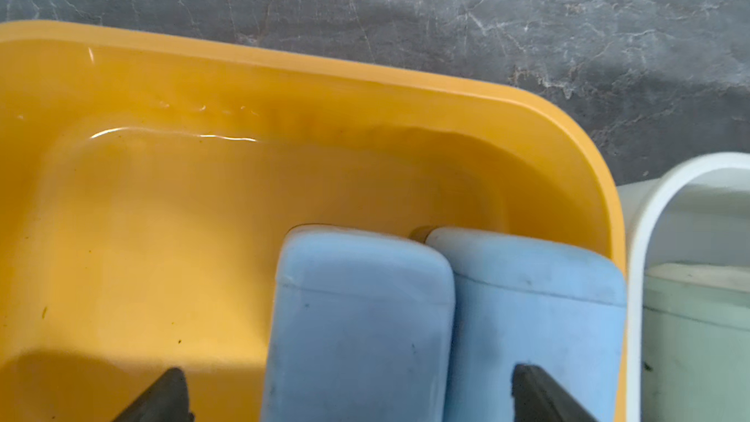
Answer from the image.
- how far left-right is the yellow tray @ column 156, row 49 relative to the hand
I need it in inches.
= 2.3 left
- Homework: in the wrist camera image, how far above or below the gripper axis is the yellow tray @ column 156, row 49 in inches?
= 2.8 up
